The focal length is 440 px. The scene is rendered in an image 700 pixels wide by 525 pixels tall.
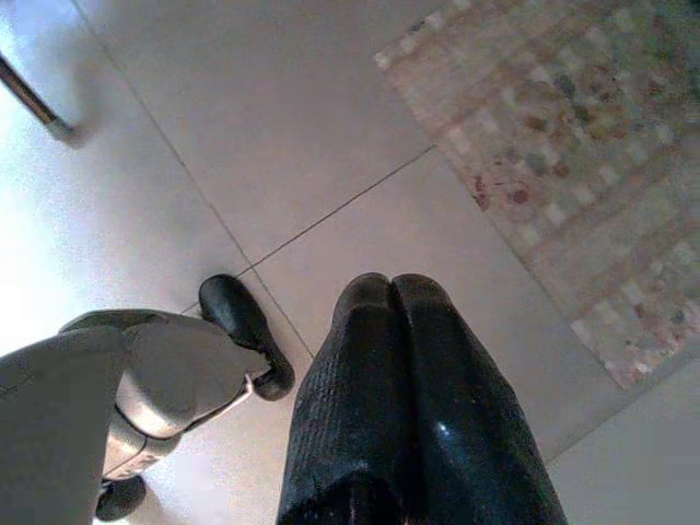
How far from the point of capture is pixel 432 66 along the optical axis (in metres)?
0.69

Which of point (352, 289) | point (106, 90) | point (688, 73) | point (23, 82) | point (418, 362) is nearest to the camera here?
point (418, 362)

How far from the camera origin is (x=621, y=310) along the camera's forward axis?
711 millimetres

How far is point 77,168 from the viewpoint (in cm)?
64.2

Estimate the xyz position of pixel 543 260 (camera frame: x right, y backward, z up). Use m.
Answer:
(0.308, -0.701, -0.007)

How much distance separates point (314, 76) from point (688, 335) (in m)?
0.73

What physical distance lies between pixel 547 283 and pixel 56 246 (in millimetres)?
745

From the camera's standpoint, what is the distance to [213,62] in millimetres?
658

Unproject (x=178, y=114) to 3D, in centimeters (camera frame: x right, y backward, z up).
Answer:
(-25.2, -65.3, 21.0)

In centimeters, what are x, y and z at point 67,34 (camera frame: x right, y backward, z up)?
(-41.1, -64.3, 32.3)

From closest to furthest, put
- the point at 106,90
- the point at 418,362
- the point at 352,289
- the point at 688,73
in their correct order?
the point at 418,362
the point at 352,289
the point at 106,90
the point at 688,73

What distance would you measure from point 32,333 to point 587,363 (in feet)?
2.78

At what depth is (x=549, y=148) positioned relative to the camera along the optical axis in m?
0.70

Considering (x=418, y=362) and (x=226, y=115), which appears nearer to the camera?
(x=418, y=362)

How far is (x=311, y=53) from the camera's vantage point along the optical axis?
67.2cm

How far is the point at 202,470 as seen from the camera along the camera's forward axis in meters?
0.64

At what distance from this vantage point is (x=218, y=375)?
362mm

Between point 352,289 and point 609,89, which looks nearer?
point 352,289

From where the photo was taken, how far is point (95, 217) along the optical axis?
0.64 meters

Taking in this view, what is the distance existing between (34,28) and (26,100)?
14.0 centimetres

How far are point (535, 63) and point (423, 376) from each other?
77.1 cm

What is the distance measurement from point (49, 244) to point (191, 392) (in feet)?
1.58
